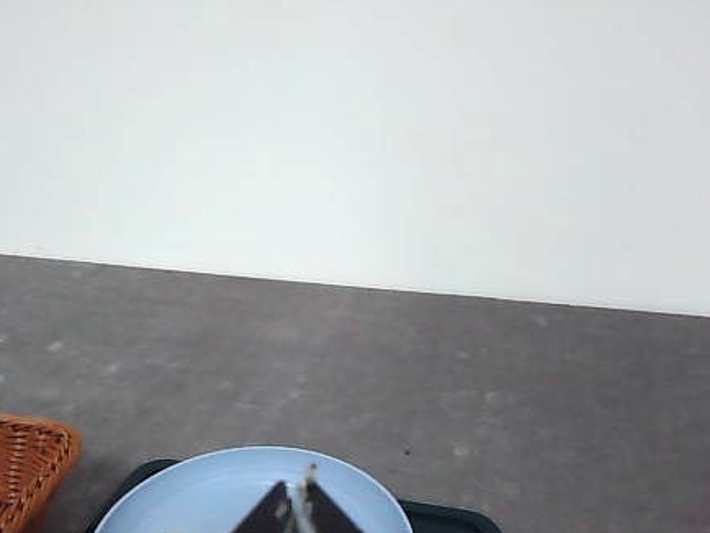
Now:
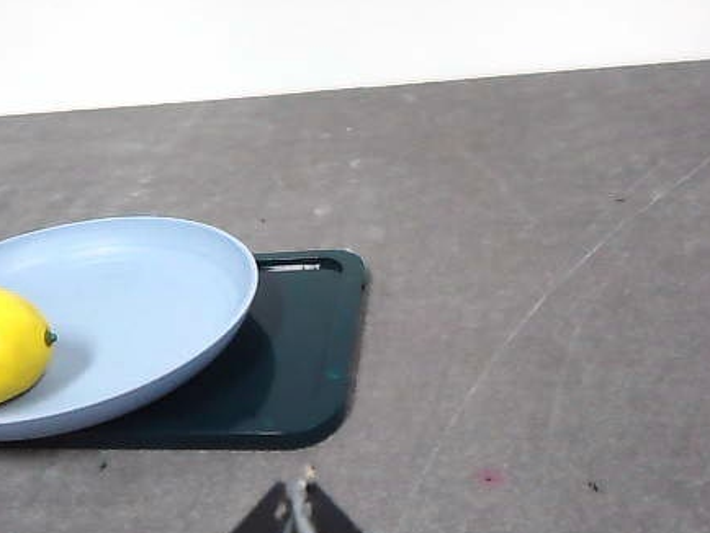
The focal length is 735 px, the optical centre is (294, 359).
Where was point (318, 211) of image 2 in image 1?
[457, 451]
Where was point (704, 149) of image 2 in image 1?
out of view
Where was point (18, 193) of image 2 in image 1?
[192, 373]
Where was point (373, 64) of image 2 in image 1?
[510, 280]
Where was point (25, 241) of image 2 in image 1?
[214, 460]
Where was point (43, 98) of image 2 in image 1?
[210, 262]
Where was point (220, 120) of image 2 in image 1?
[366, 314]
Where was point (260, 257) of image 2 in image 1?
[409, 508]
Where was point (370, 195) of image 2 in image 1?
[505, 442]
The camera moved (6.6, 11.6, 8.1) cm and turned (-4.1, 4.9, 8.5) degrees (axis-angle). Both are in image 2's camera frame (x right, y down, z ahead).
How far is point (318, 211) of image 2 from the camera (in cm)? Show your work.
In image 1: (457, 451)
Lens distortion: small
Corrected for the turn = (457, 451) rotated by (4.1, -4.9, -8.5) degrees = (399, 377)
Disparity in y = 377 - 211 = 166 px
Pixels from centre = 377 - 359 = 18 px
Depth = (focal length · move down - pixels from centre · move ahead) / disparity = (735 · 11.6 - 18 · 8.1) / 166 = (8526 - 145.8) / 166 = 8380.2 / 166 = 50.5 cm
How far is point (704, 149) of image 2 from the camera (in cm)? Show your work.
In image 1: out of view, so can't triangulate
Estimated depth ≈ 50.7 cm
